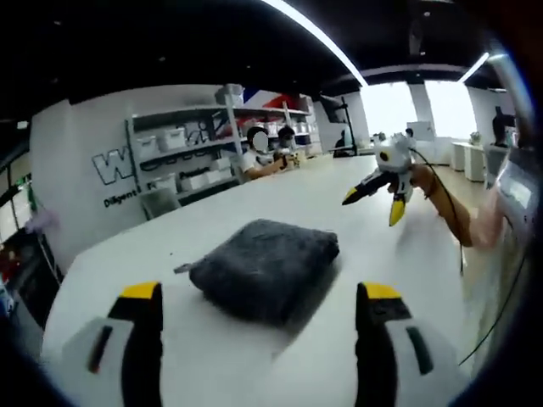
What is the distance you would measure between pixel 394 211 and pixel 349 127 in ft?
6.62

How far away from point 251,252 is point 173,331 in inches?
6.72

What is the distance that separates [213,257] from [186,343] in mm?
136

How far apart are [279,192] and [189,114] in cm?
227.2

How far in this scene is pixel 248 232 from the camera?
0.992ft

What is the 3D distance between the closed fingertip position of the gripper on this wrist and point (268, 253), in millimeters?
107

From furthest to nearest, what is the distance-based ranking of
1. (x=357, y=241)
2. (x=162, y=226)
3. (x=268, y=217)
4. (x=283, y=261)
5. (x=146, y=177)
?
(x=146, y=177), (x=162, y=226), (x=268, y=217), (x=357, y=241), (x=283, y=261)

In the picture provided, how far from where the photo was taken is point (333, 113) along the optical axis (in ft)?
5.83

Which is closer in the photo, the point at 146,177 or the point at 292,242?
the point at 292,242

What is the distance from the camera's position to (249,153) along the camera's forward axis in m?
1.77

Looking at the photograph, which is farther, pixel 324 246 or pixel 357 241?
pixel 357 241

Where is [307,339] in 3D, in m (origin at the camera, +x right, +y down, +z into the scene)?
(0.045, 0.151, 0.150)

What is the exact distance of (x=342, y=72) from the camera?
3640mm

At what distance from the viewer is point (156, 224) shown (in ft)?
2.44

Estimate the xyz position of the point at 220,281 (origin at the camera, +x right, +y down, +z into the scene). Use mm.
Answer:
(-59, 100, 205)

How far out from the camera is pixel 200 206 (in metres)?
0.90

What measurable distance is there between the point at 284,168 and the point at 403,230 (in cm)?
135.0

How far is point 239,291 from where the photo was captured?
0.19m

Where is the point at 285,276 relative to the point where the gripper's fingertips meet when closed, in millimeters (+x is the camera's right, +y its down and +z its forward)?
(23, 31, 59)

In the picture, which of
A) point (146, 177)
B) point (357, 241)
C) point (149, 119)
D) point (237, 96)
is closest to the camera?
point (357, 241)

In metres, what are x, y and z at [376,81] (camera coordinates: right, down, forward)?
(3.372, -3.737, 3.703)

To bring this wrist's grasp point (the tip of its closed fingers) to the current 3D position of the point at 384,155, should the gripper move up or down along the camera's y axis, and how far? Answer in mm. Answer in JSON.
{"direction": "up", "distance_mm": 149}

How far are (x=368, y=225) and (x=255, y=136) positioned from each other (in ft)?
5.37

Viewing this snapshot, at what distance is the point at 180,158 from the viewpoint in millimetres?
2497

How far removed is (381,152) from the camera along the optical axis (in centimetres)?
30.2

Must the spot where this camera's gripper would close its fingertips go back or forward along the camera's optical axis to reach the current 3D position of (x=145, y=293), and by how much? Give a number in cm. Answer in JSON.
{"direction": "back", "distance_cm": 4.7}

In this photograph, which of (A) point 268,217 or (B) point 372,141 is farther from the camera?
(B) point 372,141
